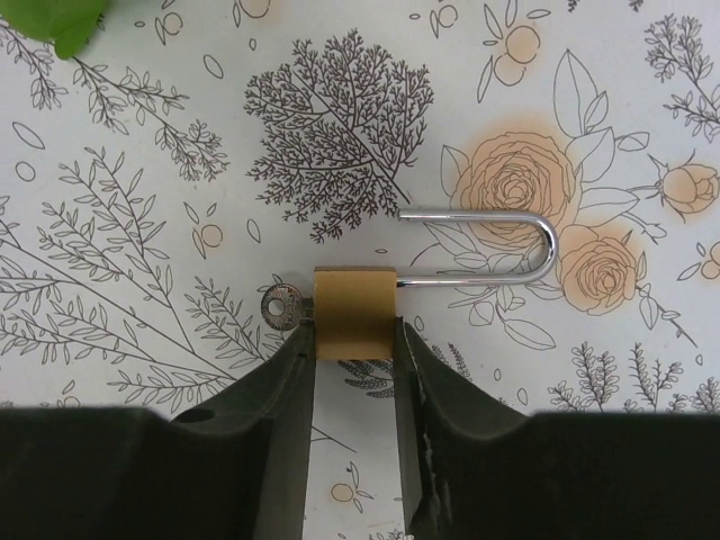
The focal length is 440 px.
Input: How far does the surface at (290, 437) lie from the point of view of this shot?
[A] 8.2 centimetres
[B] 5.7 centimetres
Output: A
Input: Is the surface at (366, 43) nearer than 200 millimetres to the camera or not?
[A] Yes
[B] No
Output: A
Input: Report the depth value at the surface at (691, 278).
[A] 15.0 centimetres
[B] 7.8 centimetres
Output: A
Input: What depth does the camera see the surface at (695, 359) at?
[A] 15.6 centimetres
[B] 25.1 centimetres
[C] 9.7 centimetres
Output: A
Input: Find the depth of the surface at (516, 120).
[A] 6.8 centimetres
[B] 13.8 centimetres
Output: B
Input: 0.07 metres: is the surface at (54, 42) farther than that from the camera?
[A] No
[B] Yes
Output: B
